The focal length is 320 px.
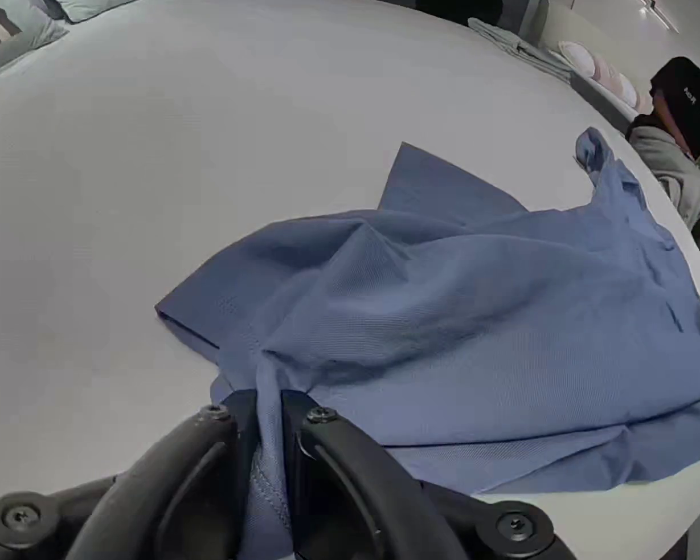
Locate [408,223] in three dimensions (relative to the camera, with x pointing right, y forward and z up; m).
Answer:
(0.033, 0.177, 0.030)

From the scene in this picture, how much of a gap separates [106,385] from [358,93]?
0.33 meters

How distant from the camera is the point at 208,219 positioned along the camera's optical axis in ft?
0.56

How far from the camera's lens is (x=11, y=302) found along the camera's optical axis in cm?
10.7

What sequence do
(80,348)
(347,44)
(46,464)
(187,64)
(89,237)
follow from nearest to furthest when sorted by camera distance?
(46,464), (80,348), (89,237), (187,64), (347,44)

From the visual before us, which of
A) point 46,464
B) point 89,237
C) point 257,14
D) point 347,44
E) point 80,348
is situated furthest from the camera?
point 257,14

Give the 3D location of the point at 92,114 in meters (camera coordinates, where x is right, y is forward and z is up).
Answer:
(-0.232, 0.206, 0.157)

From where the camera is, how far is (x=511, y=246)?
6.77 inches

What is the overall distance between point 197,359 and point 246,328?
26 millimetres

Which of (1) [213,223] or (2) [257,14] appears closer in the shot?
(1) [213,223]

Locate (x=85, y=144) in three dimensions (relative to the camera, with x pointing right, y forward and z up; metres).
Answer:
(-0.208, 0.183, 0.110)

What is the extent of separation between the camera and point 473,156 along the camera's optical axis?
0.917 feet

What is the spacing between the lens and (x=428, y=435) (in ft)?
0.41

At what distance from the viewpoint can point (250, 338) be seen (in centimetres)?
12.8

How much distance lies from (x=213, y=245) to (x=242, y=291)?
0.04 meters

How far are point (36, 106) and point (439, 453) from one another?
465 mm

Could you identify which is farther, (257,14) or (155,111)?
(257,14)

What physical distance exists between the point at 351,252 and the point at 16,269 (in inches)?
7.61

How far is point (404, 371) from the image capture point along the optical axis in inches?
5.40

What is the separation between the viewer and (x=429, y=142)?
27.4cm

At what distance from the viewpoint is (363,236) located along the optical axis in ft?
0.51

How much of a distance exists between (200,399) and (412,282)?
0.11 metres

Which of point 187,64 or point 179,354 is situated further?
point 187,64
